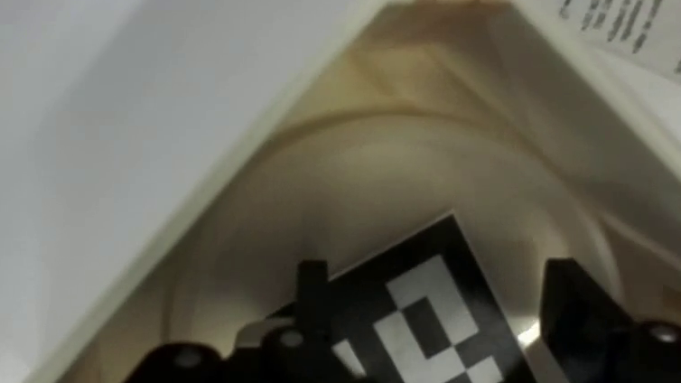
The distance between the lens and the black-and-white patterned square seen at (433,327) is 174 mm.
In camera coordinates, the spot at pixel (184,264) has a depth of 166 mm.
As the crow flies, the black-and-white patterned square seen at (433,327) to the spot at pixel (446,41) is 74 mm.
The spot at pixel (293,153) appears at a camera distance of 166 mm.
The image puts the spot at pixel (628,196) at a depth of 171 mm.
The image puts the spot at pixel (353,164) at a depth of 168 mm.
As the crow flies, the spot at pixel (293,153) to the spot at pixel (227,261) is 32 mm.
